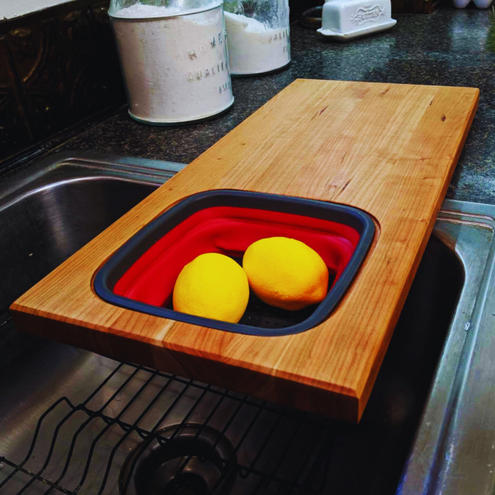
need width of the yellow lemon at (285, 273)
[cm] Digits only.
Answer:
6.1
